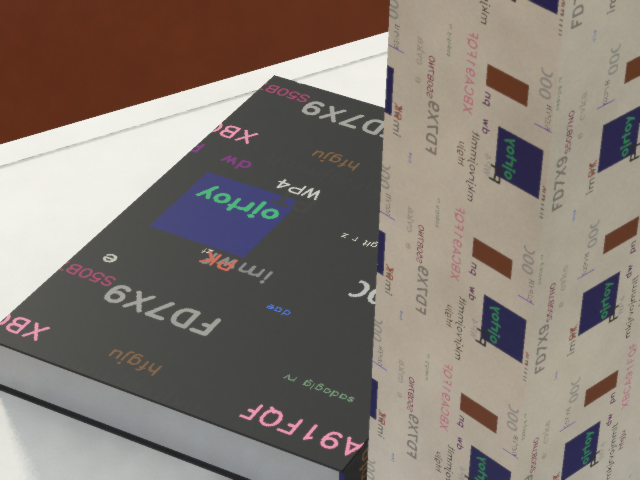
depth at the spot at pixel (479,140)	21.1 in
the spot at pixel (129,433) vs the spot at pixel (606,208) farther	The spot at pixel (129,433)
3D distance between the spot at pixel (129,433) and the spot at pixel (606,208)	8.3 in
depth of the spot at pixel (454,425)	23.3 in
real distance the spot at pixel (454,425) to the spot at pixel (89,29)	37.2 in
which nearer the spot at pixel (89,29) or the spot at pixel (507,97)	The spot at pixel (507,97)
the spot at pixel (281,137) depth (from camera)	31.7 in
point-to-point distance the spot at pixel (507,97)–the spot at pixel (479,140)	0.7 in
